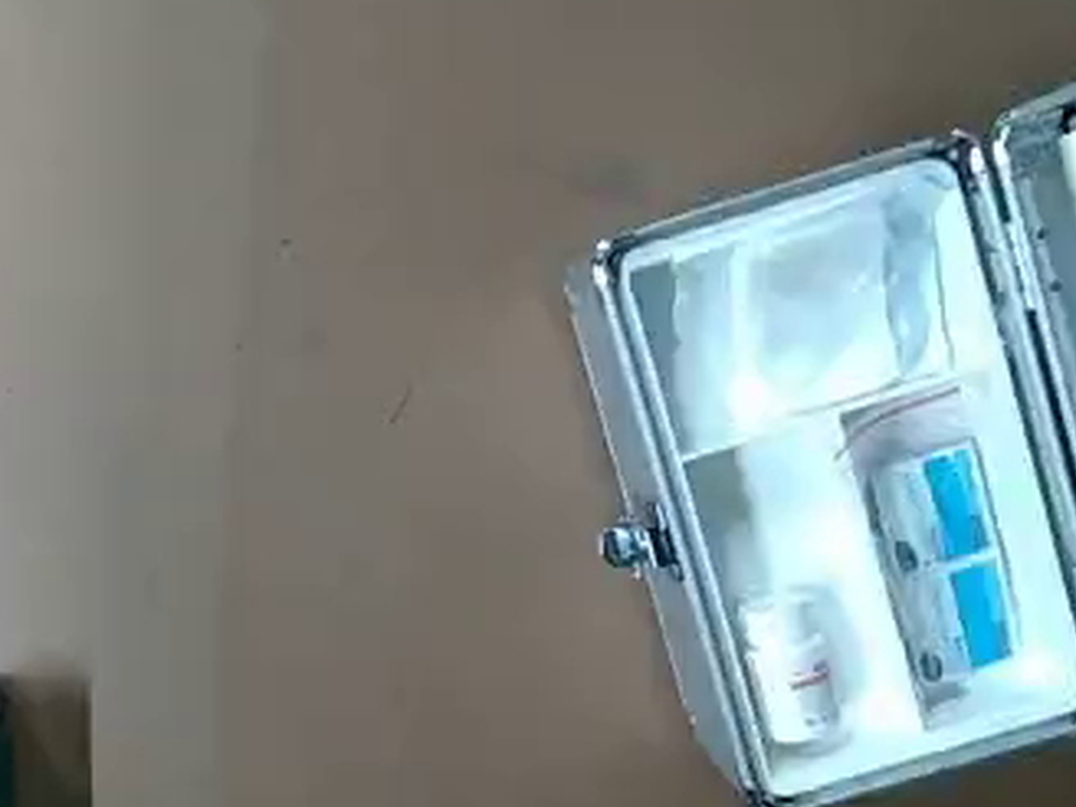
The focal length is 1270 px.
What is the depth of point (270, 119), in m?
0.613
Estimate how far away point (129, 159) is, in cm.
61.6
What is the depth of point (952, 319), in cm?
51.5
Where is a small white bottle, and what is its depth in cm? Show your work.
Position in the image: (779, 624)
Opposite edges: (776, 594), (802, 742)
Size in the image = √((802 − 776)² + (742 − 594)²) = 150 px
True size ≈ 6.2 cm
Distance = focal length × true size ÷ size in the image = 1270 × 6.2 ÷ 150 = 52.5 cm
